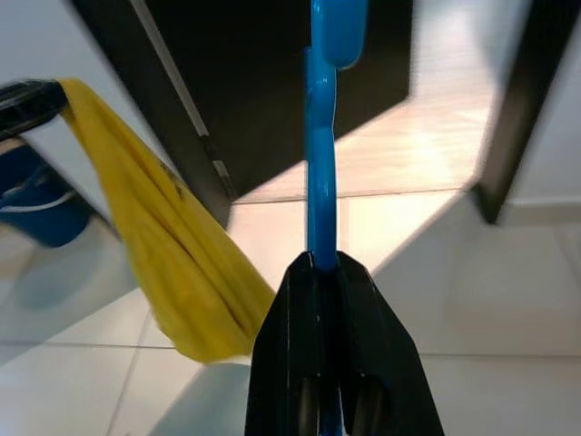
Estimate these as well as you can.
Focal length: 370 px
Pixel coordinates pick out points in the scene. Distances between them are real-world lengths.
Query: Distance of the spot at (x=521, y=103) relative to the spot at (x=446, y=296)? Tell me briefly.
Result: About 0.441 metres apart.
Query: Estimate, in the real 3D scene, the distance from the spot at (x=535, y=199) to the spot at (x=576, y=247). Answer in a sentence.
Result: My estimate is 0.142 metres.
Query: Can you tell me which is farther away, the spot at (x=479, y=173) or the spot at (x=521, y=103)? Answer in a sentence.
Result: The spot at (x=479, y=173) is further.
